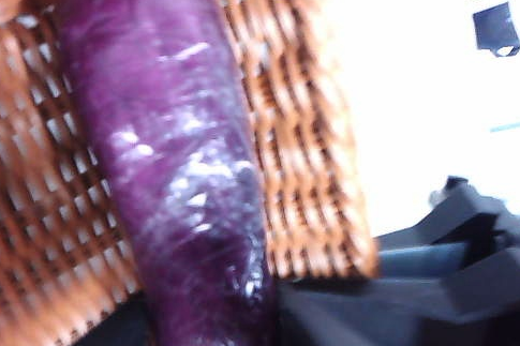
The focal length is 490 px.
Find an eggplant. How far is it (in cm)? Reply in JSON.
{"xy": [150, 69], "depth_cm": 9.7}
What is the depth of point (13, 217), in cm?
14.5
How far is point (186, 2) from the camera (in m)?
0.098
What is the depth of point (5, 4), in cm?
13.1
